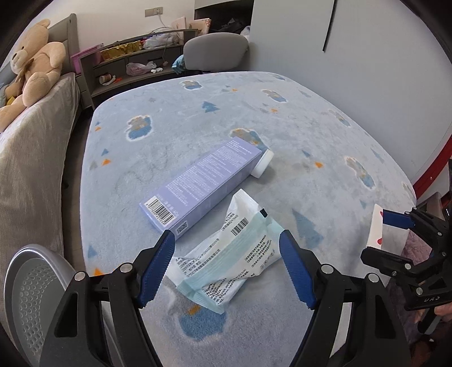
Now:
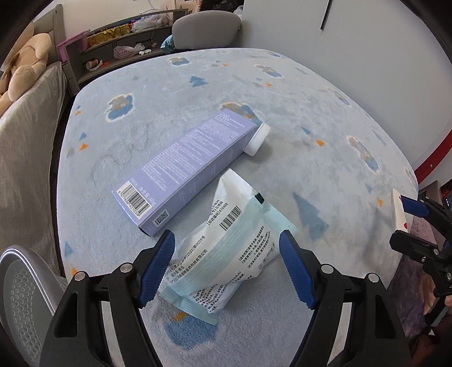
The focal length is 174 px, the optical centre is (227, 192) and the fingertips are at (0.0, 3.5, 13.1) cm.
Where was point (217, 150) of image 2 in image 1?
[229, 173]
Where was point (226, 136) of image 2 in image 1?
[236, 161]
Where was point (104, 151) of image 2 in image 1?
[127, 167]
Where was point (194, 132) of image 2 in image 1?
[210, 157]
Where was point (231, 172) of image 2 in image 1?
[241, 191]
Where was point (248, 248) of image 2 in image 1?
[252, 251]
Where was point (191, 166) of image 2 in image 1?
[208, 186]
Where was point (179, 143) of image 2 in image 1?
[197, 166]
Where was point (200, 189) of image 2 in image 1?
[214, 205]
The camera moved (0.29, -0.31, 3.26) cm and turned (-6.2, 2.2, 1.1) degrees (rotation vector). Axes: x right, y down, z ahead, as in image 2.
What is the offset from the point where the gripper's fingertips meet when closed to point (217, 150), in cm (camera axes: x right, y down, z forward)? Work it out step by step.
In image 1: (229, 173)
Lens distortion: small
With the camera's turn undone = (229, 173) rotated by (6.2, -2.2, -1.1) degrees = (222, 154)
Shift in x = 222 - 217 = 5 px, too small to triangulate
Depth by eye ~ 14.9 cm
Right of the camera = (x - centre x) * depth / focal length = (217 - 227) * 14.9 / 174 = -0.9 cm
Down from the camera = (y - centre y) * depth / focal length = (150 - 192) * 14.9 / 174 = -3.6 cm
Offset = (right, down, depth) - fingertips = (-0.9, -3.6, 14.9) - (0.0, 3.5, 13.1) = (-0.9, -7.1, 1.8) cm
Between the fingers? no
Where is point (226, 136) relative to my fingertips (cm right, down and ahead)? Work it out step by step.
In image 1: (236, 161)
Lens distortion: small
With the camera's turn undone = (236, 161) rotated by (6.2, -2.2, -1.1) degrees = (229, 141)
Shift in y = 141 - 136 = 5 px, too small to triangulate
Depth by eye ~ 15.9 cm
Right of the camera ~ -0.1 cm
Down from the camera ~ -5.4 cm
Offset = (right, down, depth) - fingertips = (-0.1, -5.4, 15.9) - (0.0, 3.5, 13.1) = (-0.1, -8.9, 2.8) cm
Between the fingers? no
